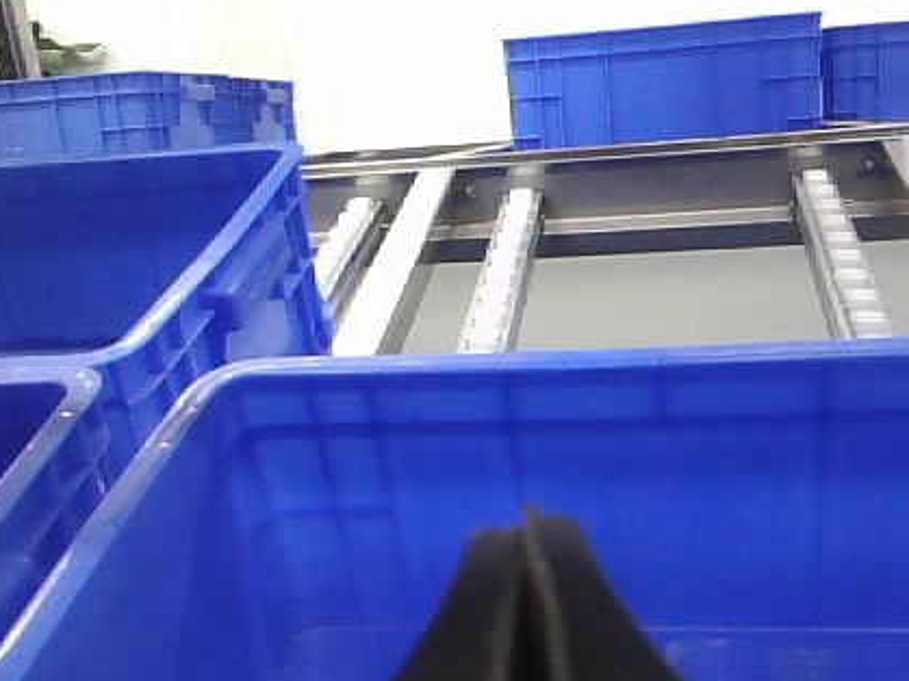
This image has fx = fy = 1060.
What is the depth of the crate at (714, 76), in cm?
130.1
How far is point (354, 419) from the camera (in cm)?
48.4
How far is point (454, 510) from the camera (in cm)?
50.2
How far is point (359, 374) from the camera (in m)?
0.473
